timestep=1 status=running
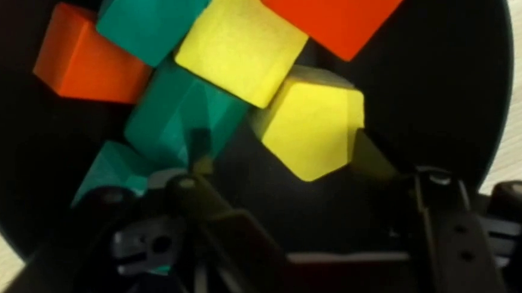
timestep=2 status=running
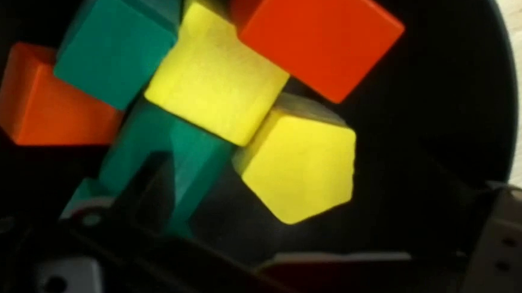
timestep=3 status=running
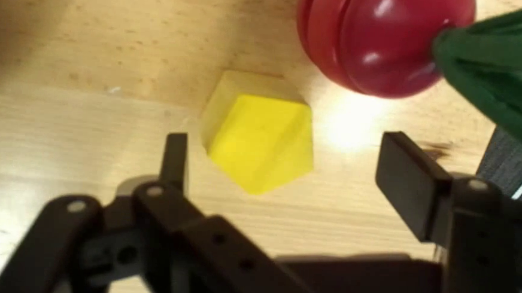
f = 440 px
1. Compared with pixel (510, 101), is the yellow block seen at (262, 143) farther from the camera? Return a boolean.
true
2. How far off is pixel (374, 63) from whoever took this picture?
14.3 centimetres
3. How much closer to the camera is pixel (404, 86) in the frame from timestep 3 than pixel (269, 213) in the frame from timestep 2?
4.9 centimetres
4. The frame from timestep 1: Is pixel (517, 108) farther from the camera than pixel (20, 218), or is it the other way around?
pixel (517, 108)
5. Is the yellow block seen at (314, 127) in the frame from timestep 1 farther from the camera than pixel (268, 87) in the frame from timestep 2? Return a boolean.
true
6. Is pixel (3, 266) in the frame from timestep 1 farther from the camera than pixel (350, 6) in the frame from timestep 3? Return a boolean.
true
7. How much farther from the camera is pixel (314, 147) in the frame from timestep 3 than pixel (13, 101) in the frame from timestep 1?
6.5 centimetres
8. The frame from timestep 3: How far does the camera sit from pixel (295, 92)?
18.0 centimetres
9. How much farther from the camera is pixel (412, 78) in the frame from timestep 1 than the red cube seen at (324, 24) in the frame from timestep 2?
5.5 centimetres
